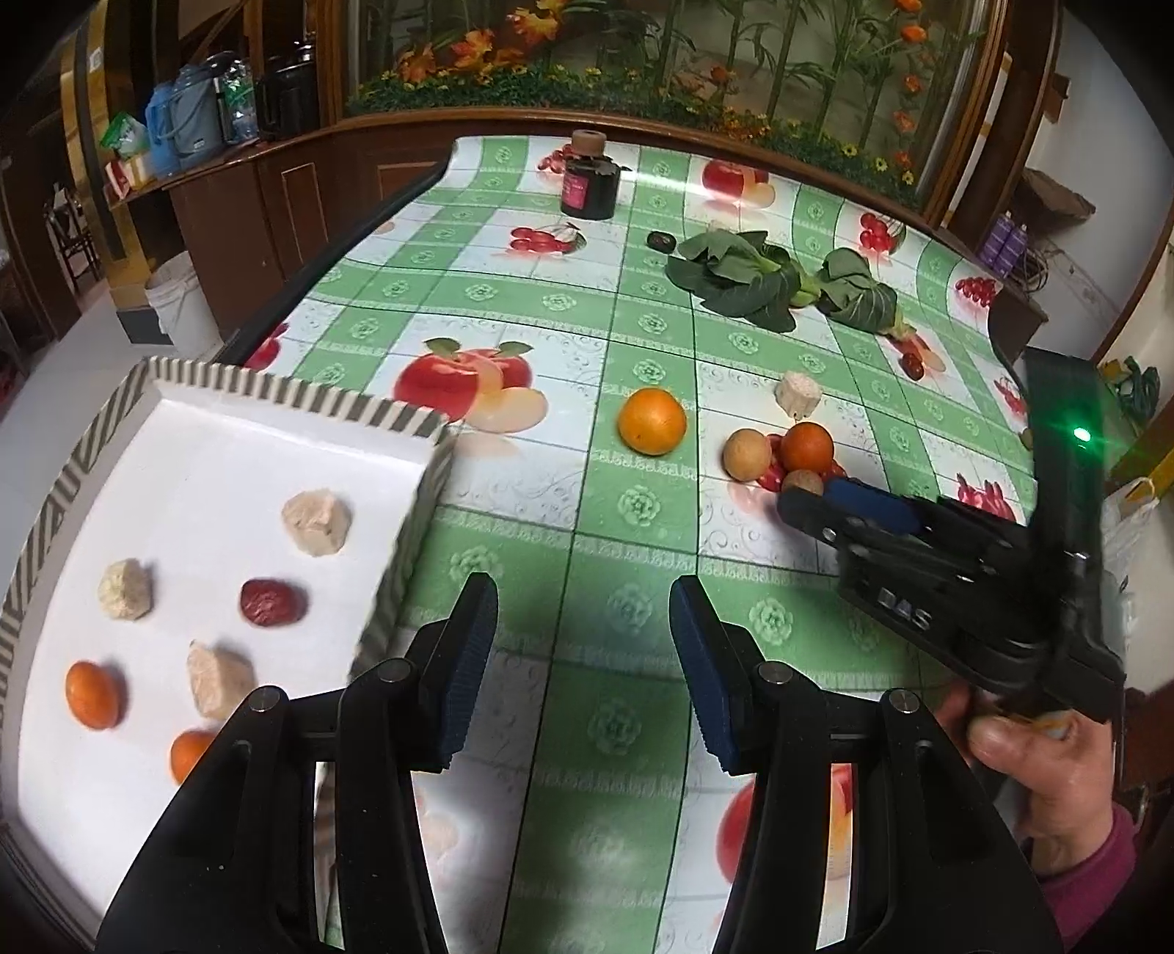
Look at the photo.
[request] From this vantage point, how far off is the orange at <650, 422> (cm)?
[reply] 21.7
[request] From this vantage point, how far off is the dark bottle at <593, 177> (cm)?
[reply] 36.7
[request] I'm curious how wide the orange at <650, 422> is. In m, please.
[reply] 0.034
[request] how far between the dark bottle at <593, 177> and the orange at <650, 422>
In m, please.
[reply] 0.305
